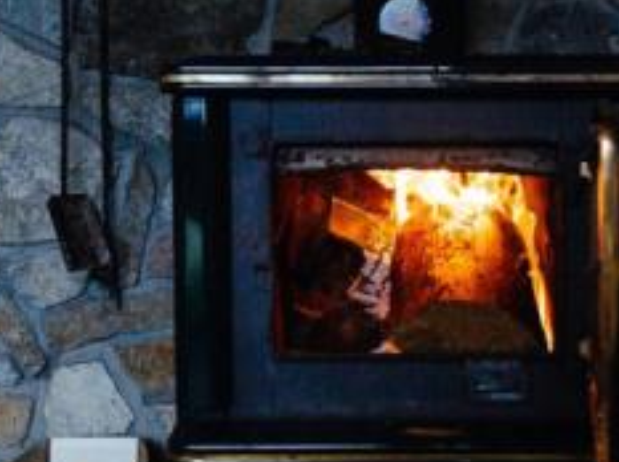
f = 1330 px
what depth is the wood stove at
Give it in feet. No need to be exact. ~5 ft.
